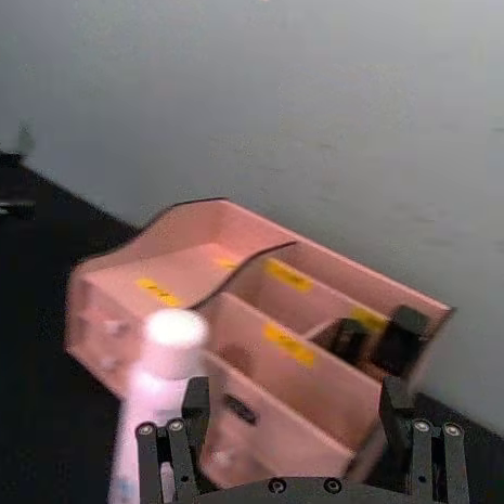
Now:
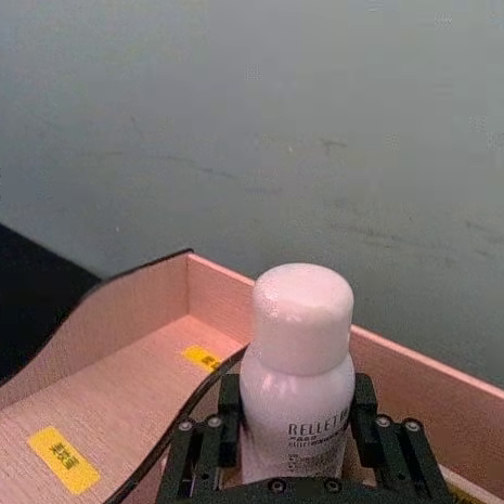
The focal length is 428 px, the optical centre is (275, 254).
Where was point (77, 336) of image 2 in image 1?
[158, 234]
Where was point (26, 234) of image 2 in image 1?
[54, 180]
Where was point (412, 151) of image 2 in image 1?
[373, 157]
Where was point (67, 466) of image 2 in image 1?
[162, 295]
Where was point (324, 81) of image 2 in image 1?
[328, 107]
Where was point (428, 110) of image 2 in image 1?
[386, 135]
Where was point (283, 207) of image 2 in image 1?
[286, 182]
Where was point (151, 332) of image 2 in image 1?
[192, 246]
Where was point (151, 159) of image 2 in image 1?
[191, 136]
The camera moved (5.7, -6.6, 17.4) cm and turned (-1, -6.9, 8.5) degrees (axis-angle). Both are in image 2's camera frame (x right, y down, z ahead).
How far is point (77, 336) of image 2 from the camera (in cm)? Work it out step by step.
Same point in image 1: (158, 234)
Lens distortion: small
With the camera's turn undone = (158, 234) rotated by (1, 6.9, -8.5) degrees = (209, 240)
Parallax in x = 209 − 77 = 132 px
Pixels from centre = 209 − 275 = -66 px
Depth = (focal length × move right − pixels from centre × move ahead) ÷ parallax = (428 × 5.7 − (-66) × 17.4) ÷ 132 = (2439.6 − (-1148.4)) ÷ 132 = 3588 ÷ 132 = 27.2 cm
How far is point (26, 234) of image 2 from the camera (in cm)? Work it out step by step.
Same point in image 1: (54, 180)
Lens distortion: small
With the camera's turn undone = (54, 180) rotated by (1, 6.9, -8.5) degrees = (107, 205)
Parallax in x = 107 − 26 = 81 px
Pixels from centre = 107 − 275 = -168 px
Depth = (focal length × move right − pixels from centre × move ahead) ÷ parallax = (428 × 5.7 − (-168) × 17.4) ÷ 81 = (2439.6 − (-2923.2)) ÷ 81 = 5362.8 ÷ 81 = 66.2 cm
